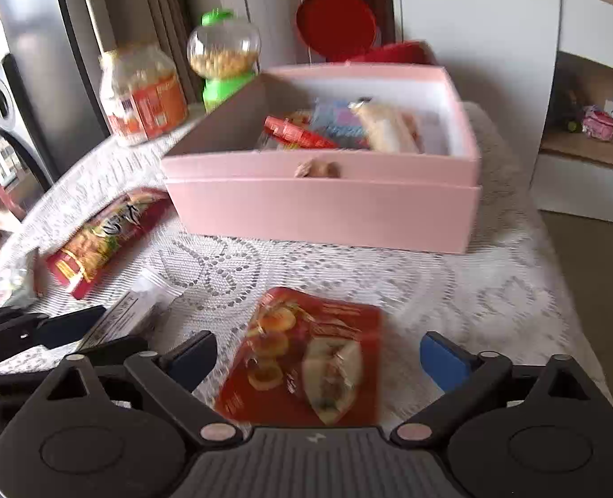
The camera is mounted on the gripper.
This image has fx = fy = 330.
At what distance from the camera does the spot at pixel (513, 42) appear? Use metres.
about 0.614 m
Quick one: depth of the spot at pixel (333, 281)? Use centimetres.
about 19.6 cm
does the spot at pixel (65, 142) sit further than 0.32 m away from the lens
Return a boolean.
true
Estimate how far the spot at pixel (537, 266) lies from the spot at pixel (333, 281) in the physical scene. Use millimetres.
about 132 mm
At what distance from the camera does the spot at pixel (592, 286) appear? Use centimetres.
about 72.6 cm
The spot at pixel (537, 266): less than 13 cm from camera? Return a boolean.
false
